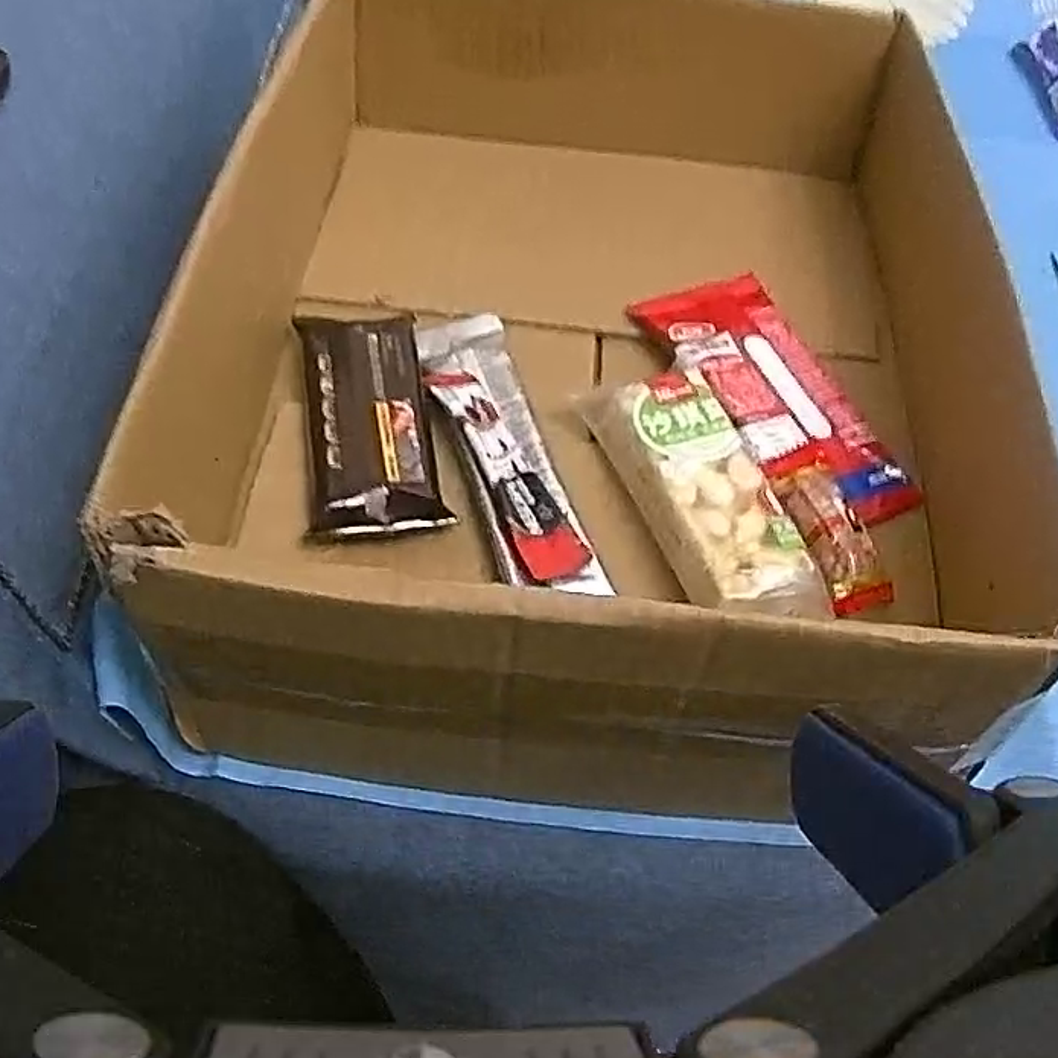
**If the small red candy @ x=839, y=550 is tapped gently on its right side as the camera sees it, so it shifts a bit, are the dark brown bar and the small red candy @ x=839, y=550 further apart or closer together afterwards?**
closer together

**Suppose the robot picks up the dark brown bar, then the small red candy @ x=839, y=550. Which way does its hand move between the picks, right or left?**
right

